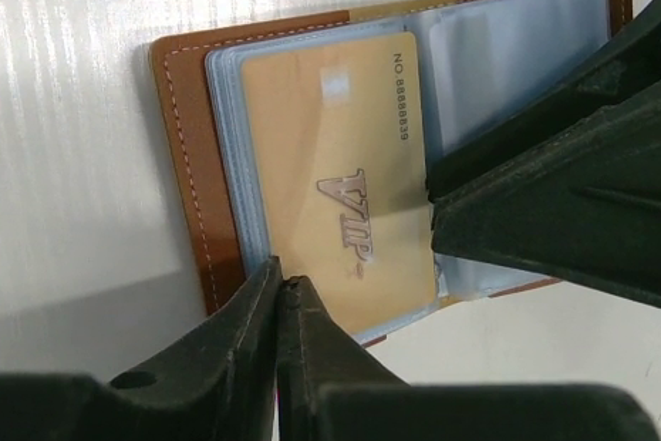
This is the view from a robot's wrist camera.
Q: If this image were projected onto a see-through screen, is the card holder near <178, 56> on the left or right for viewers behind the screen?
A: Right.
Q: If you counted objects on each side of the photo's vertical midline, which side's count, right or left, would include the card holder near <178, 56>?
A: Left.
